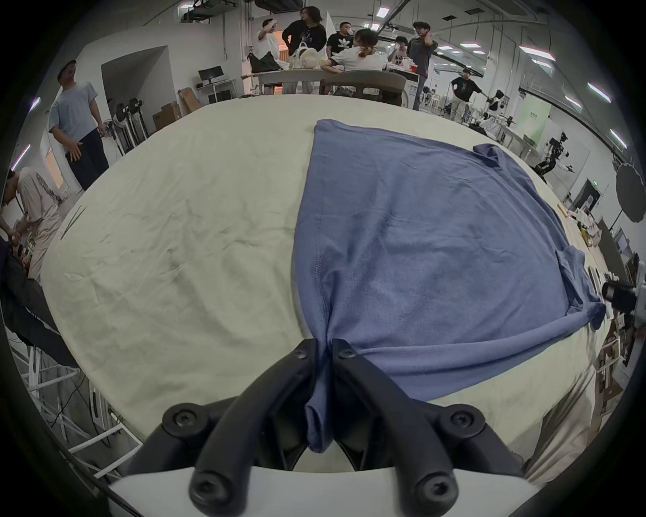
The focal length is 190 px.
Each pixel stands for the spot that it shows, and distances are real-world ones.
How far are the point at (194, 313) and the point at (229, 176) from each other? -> About 181mm.
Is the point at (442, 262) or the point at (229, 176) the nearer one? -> The point at (442, 262).
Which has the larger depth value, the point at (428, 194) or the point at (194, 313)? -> The point at (428, 194).
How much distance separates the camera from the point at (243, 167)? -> About 229mm.
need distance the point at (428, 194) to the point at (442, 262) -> About 103mm.
